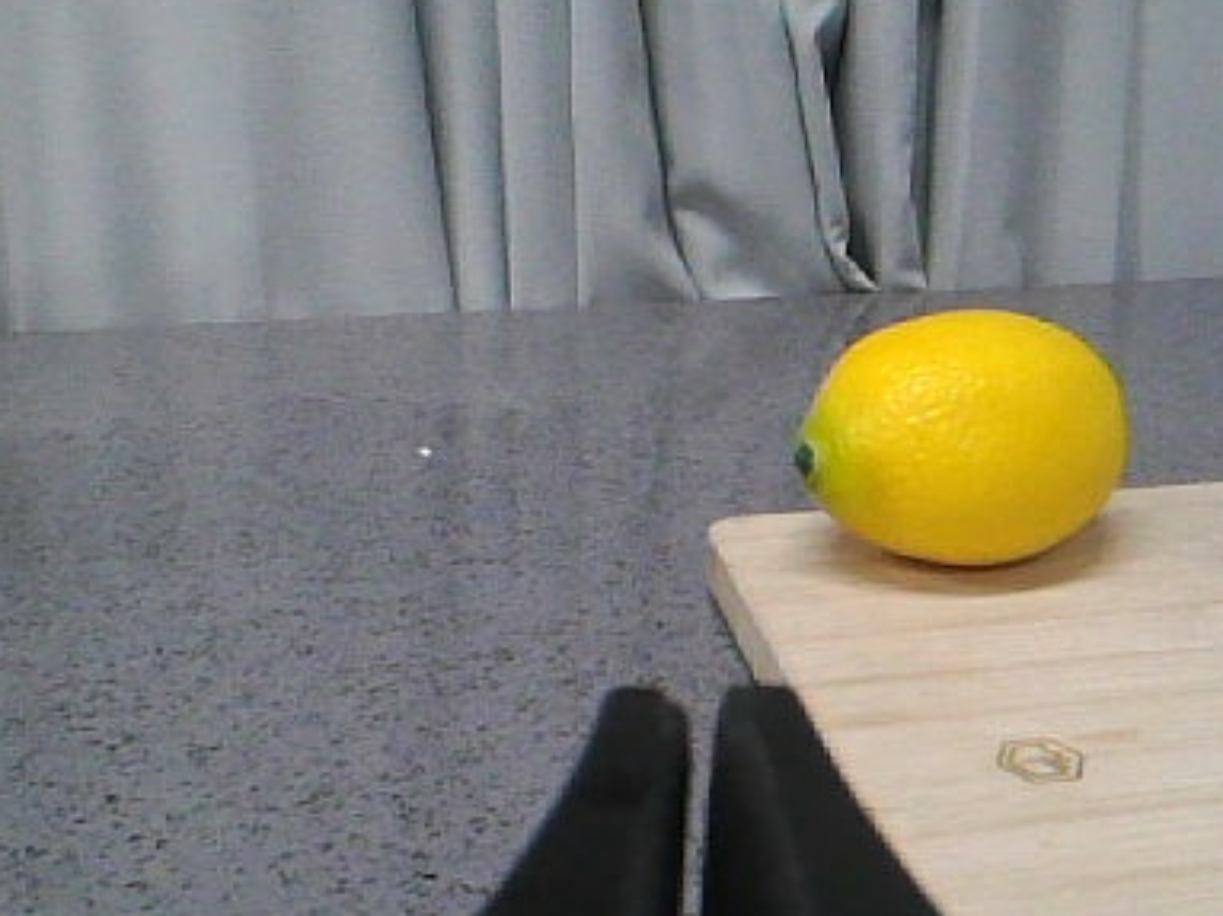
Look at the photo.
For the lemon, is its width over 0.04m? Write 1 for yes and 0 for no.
1
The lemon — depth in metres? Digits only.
0.373
